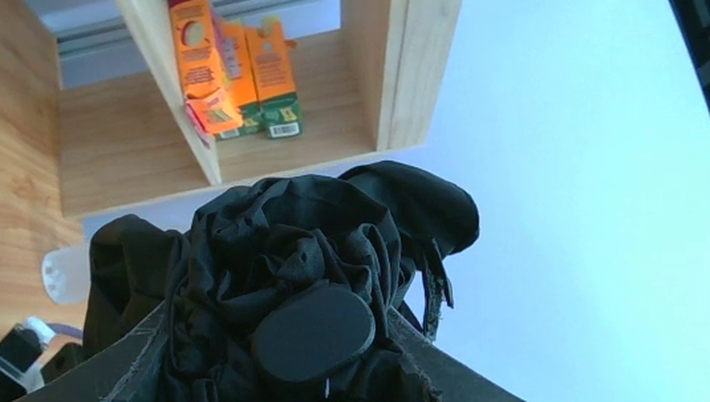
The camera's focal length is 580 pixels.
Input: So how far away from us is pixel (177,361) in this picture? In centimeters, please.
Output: 10.6cm
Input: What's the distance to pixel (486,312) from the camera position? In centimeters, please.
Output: 82.7cm
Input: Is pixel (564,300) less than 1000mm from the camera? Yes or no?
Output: yes
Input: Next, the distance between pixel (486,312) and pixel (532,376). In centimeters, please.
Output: 10.6cm
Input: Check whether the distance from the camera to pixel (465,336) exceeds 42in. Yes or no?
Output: no
